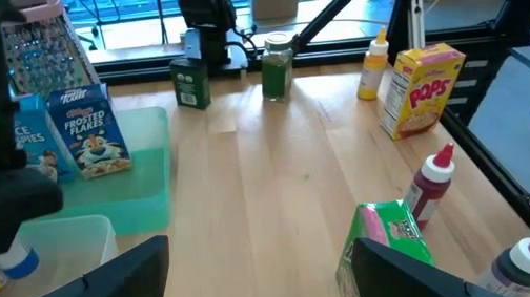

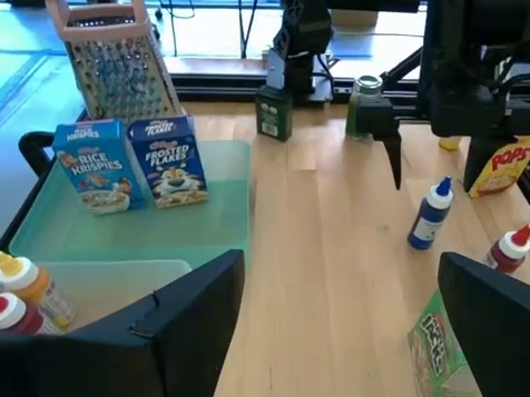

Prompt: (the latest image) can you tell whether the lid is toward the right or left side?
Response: left

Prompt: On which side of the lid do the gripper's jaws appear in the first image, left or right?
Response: left

